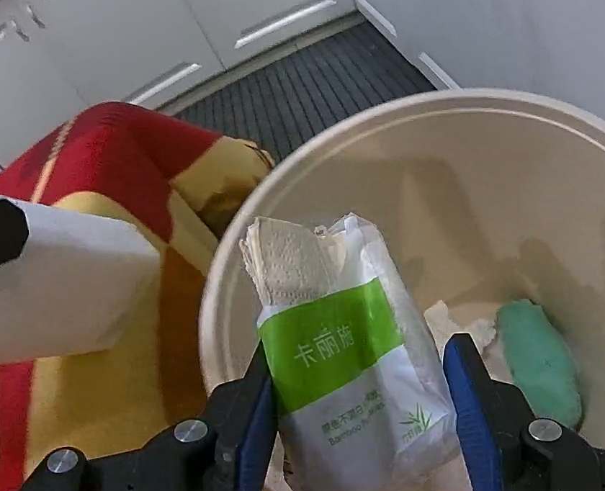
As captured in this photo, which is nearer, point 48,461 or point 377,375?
point 48,461

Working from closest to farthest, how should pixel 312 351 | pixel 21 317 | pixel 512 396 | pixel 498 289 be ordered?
pixel 512 396 < pixel 312 351 < pixel 21 317 < pixel 498 289

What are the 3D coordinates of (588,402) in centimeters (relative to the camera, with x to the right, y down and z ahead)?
(24.7, 14.3, 31.5)

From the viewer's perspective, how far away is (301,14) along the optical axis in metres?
1.280

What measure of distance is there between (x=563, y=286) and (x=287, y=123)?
935 millimetres

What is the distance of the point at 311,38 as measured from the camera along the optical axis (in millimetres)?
1356

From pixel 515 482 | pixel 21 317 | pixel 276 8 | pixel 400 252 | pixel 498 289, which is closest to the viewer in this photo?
pixel 515 482

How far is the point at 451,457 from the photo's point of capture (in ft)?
0.334

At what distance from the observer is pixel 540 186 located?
282 mm

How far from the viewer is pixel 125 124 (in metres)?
0.336

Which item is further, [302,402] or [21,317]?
[21,317]

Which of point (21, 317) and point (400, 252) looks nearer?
point (21, 317)

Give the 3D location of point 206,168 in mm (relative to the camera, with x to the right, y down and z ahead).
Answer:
(-94, -73, 422)

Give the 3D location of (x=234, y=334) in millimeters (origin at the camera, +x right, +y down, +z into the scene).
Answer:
(-40, 51, 252)

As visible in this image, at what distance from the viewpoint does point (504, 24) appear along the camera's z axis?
0.462m

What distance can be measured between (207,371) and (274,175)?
0.137m

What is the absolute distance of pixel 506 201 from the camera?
1.040ft

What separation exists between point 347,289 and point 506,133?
0.686 ft

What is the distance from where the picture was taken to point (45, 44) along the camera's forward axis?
113.9 cm

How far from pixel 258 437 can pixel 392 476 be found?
37mm

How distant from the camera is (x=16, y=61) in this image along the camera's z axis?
114.6 centimetres

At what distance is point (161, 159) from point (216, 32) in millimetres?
1096

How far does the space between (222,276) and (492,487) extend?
21.2 centimetres
